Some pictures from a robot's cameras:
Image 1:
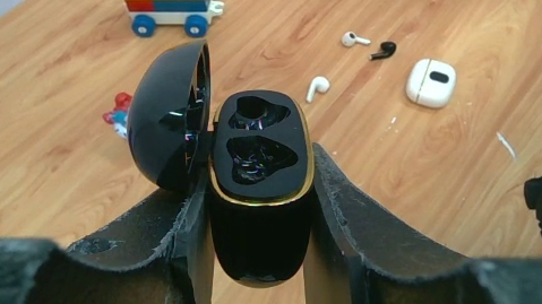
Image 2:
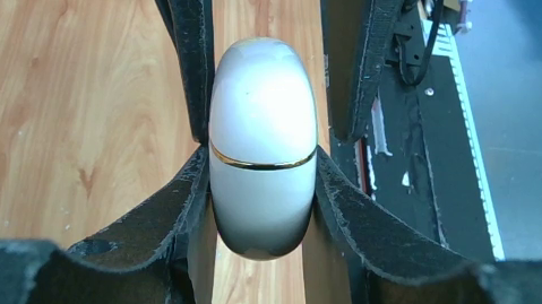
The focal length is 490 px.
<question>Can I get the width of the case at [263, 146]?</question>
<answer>It's about 0.9 in across.</answer>
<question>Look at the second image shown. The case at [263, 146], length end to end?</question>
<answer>2.0 in.</answer>
